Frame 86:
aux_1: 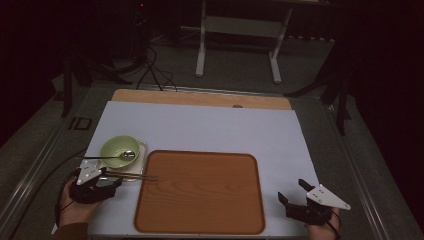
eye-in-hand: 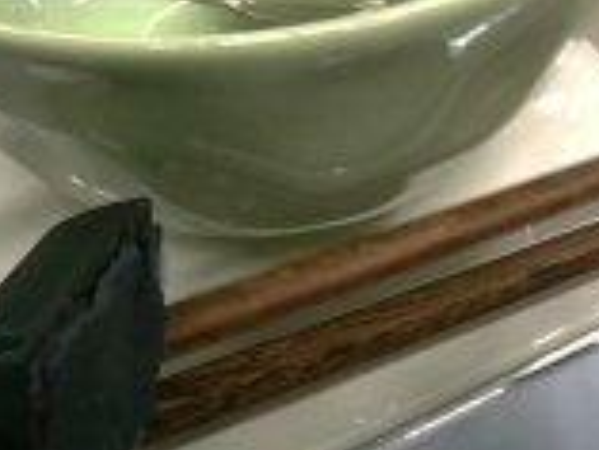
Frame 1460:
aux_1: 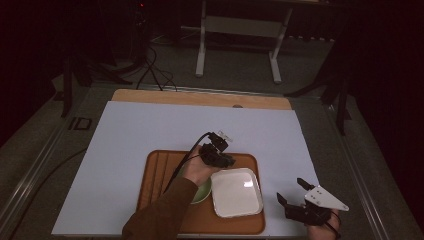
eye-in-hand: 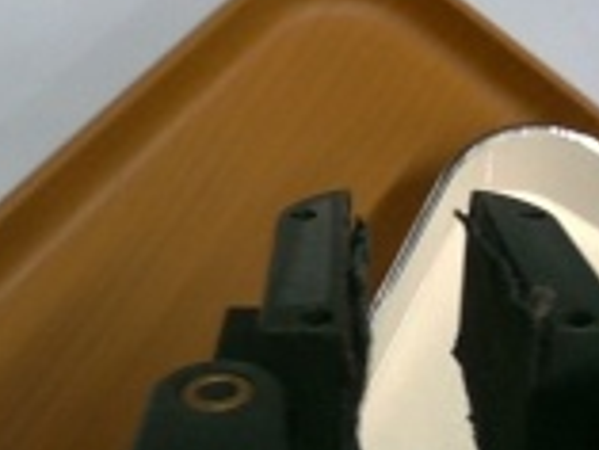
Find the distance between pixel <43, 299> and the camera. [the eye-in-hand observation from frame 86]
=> About 75 millimeters from the camera.
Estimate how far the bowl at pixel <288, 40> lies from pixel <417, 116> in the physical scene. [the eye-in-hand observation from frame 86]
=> That's roughly 24 millimeters.
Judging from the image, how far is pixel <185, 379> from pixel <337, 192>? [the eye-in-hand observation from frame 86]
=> They're about 35 millimeters apart.
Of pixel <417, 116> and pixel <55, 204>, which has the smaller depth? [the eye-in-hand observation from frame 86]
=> It's pixel <417, 116>.
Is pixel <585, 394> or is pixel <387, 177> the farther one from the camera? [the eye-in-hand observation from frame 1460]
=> That would be pixel <387, 177>.
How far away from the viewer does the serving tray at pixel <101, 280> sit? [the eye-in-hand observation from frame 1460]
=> Around 165 millimeters.
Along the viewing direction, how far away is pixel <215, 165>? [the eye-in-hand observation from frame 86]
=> Maybe 97 millimeters.
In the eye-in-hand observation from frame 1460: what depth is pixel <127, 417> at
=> Approximately 156 millimeters.
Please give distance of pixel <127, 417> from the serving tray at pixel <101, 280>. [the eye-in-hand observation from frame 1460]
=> roughly 28 millimeters
